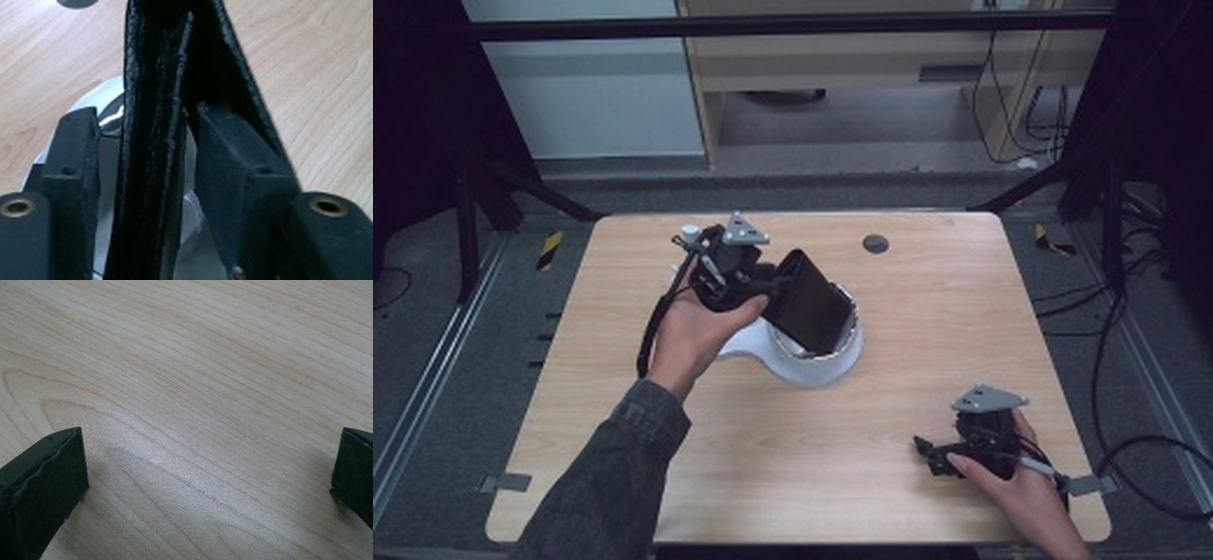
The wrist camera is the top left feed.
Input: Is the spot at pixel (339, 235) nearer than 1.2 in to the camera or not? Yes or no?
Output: No.
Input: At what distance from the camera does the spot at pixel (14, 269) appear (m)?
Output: Roughly 0.055 m.
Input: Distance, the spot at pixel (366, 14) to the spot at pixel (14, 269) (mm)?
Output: Roughly 459 mm.
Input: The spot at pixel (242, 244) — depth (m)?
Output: Roughly 0.082 m.
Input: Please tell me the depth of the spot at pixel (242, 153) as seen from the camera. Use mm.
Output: Roughly 84 mm.
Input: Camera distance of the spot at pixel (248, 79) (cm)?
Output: Roughly 9.7 cm.
